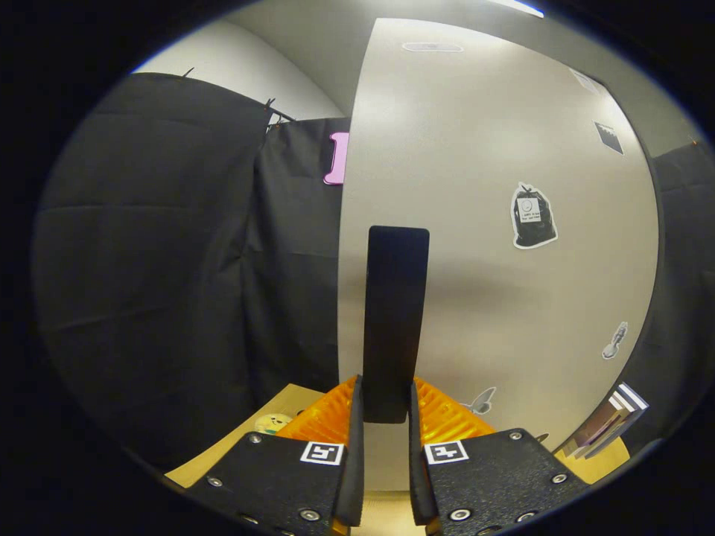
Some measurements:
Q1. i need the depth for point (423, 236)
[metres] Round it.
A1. 0.12

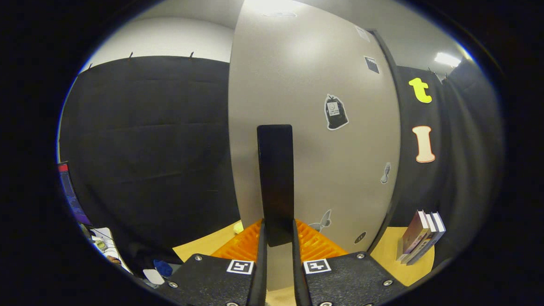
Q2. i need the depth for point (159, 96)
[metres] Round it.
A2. 0.71

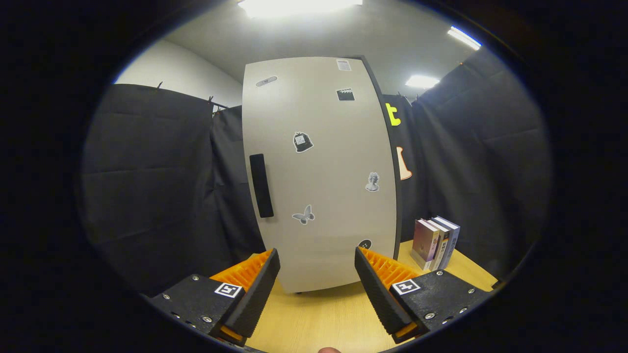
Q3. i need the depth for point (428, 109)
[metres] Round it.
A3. 0.91

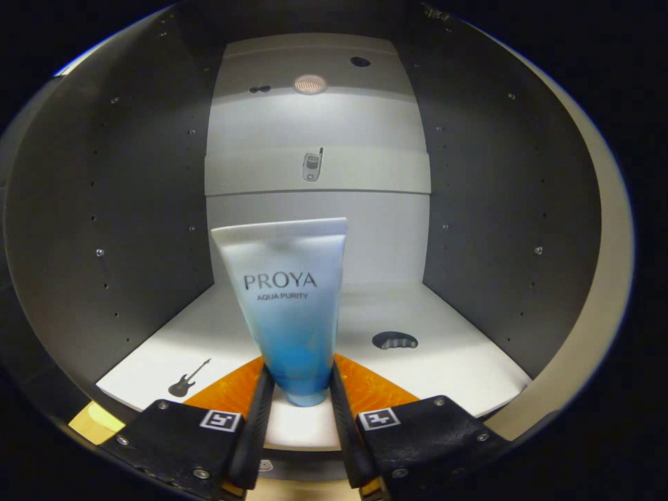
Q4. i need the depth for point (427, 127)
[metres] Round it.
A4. 0.27

